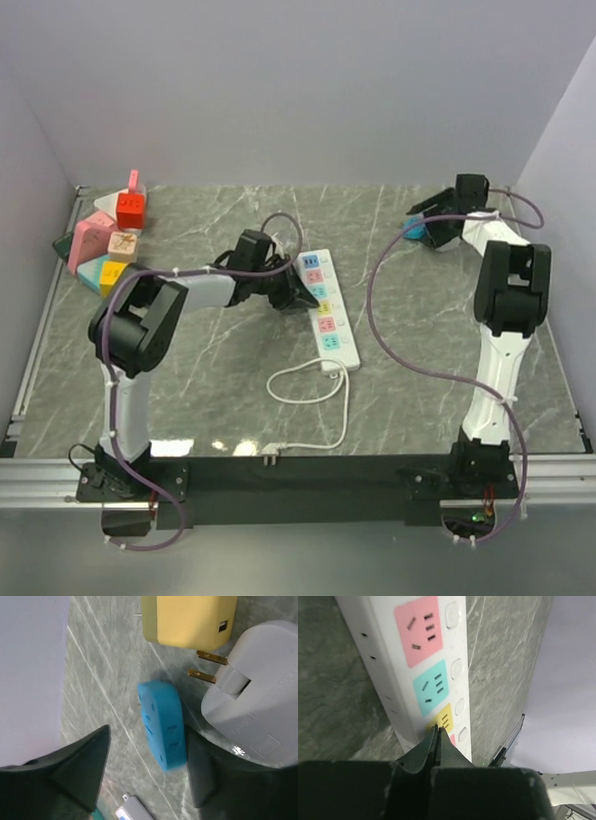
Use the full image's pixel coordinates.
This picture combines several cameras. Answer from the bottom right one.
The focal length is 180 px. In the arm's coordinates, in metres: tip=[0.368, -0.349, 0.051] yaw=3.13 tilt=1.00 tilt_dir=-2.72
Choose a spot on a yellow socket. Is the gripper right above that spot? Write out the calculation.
Yellow socket: pixel (443, 718)
Spot straight below the gripper: (407, 716)
Error right in the picture ≈ 0.013 m
Error up in the picture ≈ 0.003 m
Picture right, in the arm's axes = (cos(yaw), sin(yaw)) = (cos(3.13), sin(3.13)) = (-1.000, 0.012)
Picture up, in the arm's axes = (-sin(yaw), cos(yaw)) = (-0.012, -1.000)
Move = error right × picture right + error up × picture up = 0.013 × (-1.000, 0.012) + 0.003 × (-0.012, -1.000) = (-0.013, -0.003) m
Goal = tip + move = (0.368, -0.349) + (-0.013, -0.003) = (0.355, -0.352) m
Length of the move = √((-0.013)² + (-0.003)²) = 0.013 m
Lined up (within 0.02 m)? 0.013 < 0.02, so yes
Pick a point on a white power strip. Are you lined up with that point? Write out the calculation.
White power strip: pixel (433, 666)
Spot straight below the gripper: (407, 716)
Error right in the picture ≈ 0.000 m
Error up in the picture ≈ 0.053 m
Picture right, in the arm's axes = (cos(yaw), sin(yaw)) = (cos(3.13), sin(3.13)) = (-1.000, 0.012)
Picture up, in the arm's axes = (-sin(yaw), cos(yaw)) = (-0.012, -1.000)
Move = error right × picture right + error up × picture up = 0.000 × (-1.000, 0.012) + 0.053 × (-0.012, -1.000) = (-0.001, -0.053) m
Goal = tip + move = (0.368, -0.349) + (-0.001, -0.053) = (0.367, -0.402) m
Length of the move = √((-0.001)² + (-0.053)²) = 0.053 m
Lined up (within 0.02 m)? 0.053 ≥ 0.02, so no
